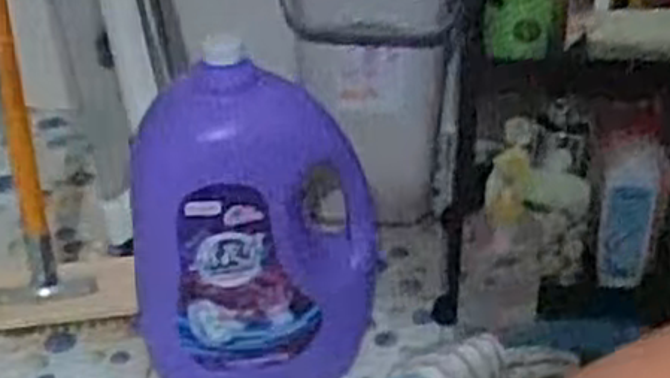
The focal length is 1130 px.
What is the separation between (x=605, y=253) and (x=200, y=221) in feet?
1.38

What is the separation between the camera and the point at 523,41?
103.7 centimetres

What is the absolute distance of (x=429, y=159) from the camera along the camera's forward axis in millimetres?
1390

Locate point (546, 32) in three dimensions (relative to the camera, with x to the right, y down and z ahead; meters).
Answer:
(0.195, -0.144, 1.036)

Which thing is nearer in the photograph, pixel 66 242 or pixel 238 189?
pixel 238 189

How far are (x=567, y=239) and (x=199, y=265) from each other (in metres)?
0.37

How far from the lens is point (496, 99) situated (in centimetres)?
109.0

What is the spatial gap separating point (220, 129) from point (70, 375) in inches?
13.73

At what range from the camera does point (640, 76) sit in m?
1.06

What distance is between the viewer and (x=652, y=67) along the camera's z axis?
105.5cm

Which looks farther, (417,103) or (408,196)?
(408,196)

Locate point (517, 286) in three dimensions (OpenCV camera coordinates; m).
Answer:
(0.179, 0.095, 1.093)

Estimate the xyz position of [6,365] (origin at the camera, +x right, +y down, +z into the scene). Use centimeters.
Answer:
(-32.6, 17.7, 114.5)

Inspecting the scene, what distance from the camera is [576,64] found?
1.06m

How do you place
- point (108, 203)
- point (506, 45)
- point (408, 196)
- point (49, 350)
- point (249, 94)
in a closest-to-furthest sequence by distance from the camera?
point (249, 94) → point (506, 45) → point (49, 350) → point (108, 203) → point (408, 196)

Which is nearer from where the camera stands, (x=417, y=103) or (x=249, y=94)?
(x=249, y=94)

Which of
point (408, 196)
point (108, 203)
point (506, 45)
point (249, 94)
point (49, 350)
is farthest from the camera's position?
point (408, 196)

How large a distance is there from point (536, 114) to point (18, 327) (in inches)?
22.06

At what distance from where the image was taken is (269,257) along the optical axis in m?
0.99

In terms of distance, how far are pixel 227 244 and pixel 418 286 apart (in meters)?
0.37

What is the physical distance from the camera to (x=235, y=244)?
97.7 cm

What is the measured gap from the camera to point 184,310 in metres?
1.01

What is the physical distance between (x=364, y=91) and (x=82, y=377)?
0.42 meters
